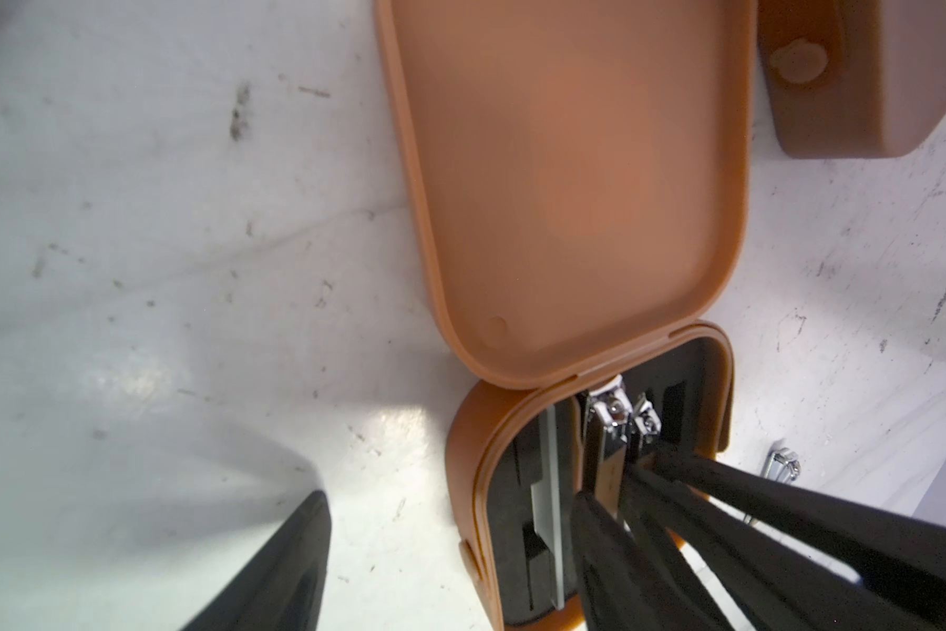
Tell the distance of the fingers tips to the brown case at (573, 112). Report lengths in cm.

10.1 cm

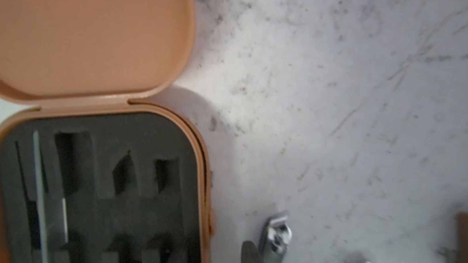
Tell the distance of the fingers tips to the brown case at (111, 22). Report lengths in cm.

10.8 cm

